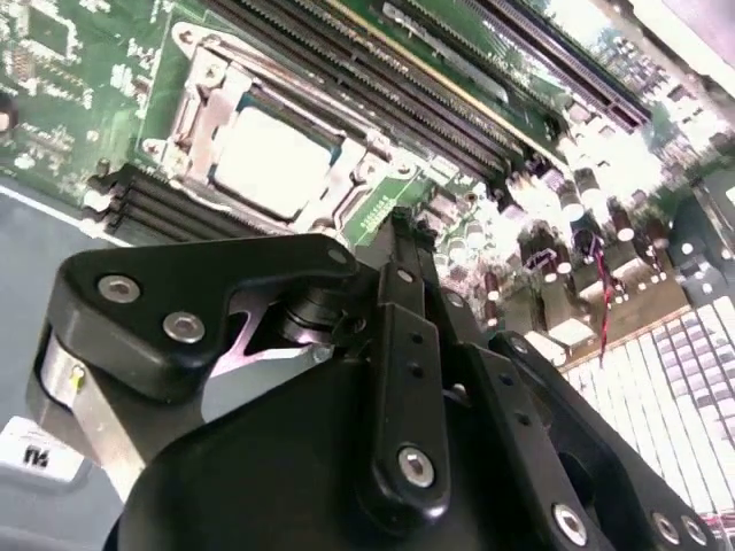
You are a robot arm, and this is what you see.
Tell me how far into the scene the cpu seen at 270,165 sits, measured from the camera. In cm, please. Answer in a sentence.
Answer:
From the viewpoint of this photo, the cpu seen at 270,165 is 18.7 cm away.
Tell me how far into the scene point 434,124 sits, measured from the camera. In cm, please. Answer in a sentence.
Answer:
From the viewpoint of this photo, point 434,124 is 17.4 cm away.
Tell me how far into the scene point 199,264 sits, measured from the camera. In cm, please. Answer in a sentence.
Answer:
From the viewpoint of this photo, point 199,264 is 8.7 cm away.
